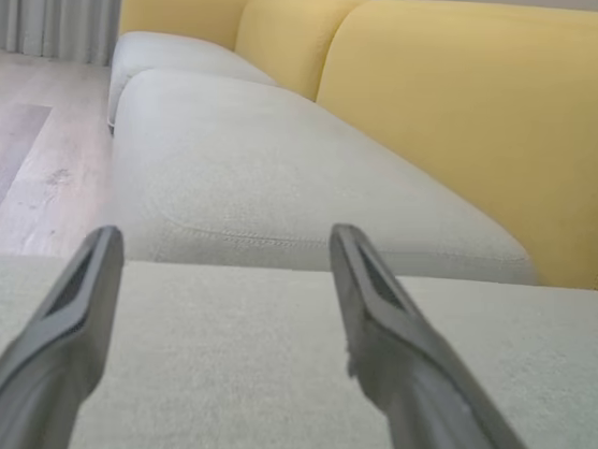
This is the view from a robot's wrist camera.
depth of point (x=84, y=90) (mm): 2475
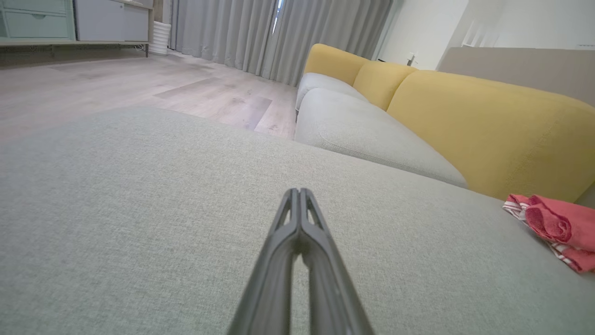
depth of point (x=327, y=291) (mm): 60
